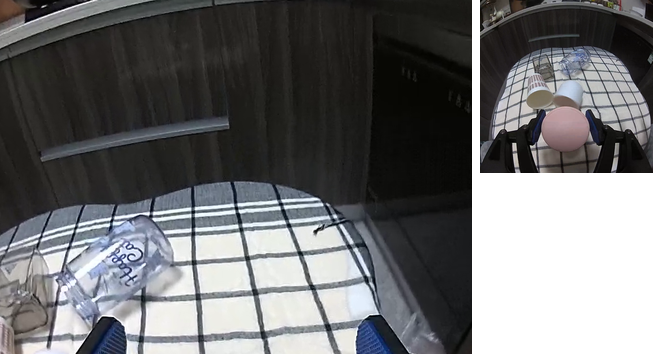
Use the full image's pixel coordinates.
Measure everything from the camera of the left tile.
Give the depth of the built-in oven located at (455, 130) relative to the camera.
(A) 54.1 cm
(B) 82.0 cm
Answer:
(A) 54.1 cm
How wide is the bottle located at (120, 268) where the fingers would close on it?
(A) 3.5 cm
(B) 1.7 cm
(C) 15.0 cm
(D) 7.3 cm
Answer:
(D) 7.3 cm
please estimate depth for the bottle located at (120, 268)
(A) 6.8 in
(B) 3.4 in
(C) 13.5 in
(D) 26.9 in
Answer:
(C) 13.5 in
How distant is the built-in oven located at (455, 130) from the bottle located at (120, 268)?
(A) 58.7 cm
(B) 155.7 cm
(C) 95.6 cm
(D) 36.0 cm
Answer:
(A) 58.7 cm
